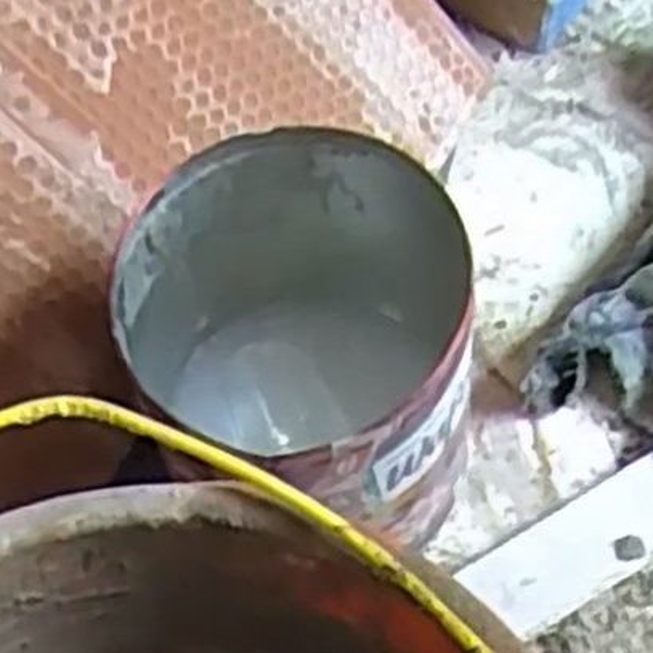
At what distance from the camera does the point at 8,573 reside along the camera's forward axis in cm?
40.1

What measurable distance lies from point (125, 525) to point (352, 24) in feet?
1.16

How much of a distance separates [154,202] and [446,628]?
227 mm

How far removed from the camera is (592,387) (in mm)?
620

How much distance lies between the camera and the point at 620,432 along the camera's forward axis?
2.016ft

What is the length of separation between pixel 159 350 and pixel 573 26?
352mm

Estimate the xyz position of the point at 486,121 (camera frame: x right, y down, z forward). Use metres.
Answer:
(0.094, -0.119, 0.722)

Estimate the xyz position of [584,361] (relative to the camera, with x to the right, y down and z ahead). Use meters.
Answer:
(0.131, 0.018, 0.616)

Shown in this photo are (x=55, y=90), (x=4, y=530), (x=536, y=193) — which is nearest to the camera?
(x=4, y=530)

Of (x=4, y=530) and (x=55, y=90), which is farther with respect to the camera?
(x=55, y=90)

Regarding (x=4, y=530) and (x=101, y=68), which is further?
(x=101, y=68)

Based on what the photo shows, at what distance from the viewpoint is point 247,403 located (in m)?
0.60

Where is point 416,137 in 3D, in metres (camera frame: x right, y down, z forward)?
(0.050, -0.104, 0.686)

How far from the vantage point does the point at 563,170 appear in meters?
0.71

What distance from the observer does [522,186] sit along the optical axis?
700 millimetres

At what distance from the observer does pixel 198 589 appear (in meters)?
0.42

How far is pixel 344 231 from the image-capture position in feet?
1.87

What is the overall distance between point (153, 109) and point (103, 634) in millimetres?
266

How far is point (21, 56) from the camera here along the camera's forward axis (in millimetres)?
557

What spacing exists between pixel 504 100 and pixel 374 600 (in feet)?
1.35

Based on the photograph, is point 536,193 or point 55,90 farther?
point 536,193

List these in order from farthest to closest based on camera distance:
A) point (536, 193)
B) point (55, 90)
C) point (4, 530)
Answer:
point (536, 193) → point (55, 90) → point (4, 530)

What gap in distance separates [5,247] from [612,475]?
0.31 metres
